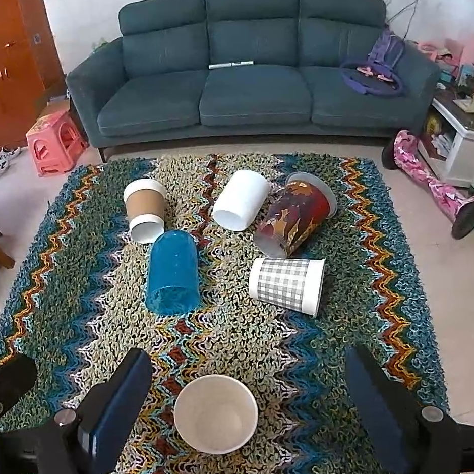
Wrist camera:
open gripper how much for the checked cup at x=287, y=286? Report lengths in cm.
5.6
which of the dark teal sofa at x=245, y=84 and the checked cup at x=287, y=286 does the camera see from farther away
dark teal sofa
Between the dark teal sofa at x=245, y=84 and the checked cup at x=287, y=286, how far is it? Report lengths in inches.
58.5
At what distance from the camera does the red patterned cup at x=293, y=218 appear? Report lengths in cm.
39.3
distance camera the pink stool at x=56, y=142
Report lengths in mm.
1507
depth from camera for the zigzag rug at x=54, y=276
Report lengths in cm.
42.3
